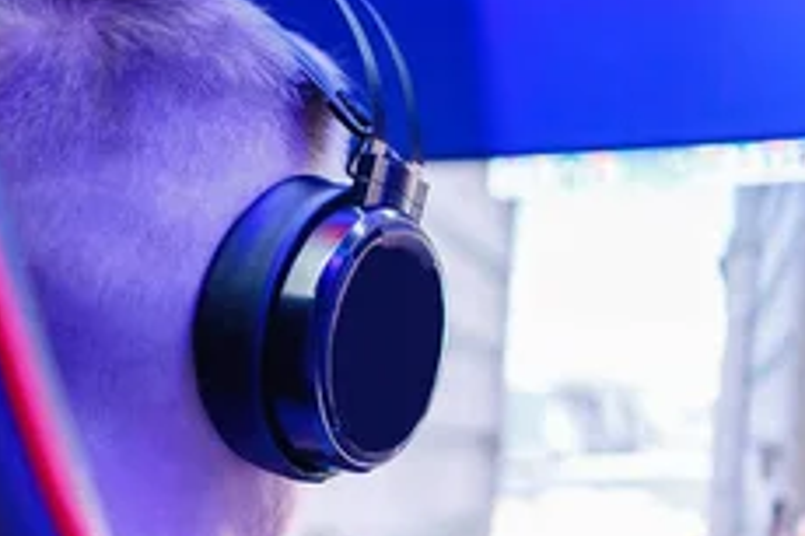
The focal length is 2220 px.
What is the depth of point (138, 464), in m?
0.77
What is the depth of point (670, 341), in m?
1.14
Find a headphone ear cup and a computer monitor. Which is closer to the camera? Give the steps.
Headphone ear cup: at (253, 320), depth: about 75.5 cm
Computer monitor: at (768, 467), depth: about 110.4 cm
Compare the depths: 75.5 < 110.4
Closer to the camera: headphone ear cup
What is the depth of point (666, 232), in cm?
114.9
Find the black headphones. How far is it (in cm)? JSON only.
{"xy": [320, 275], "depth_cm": 76.5}
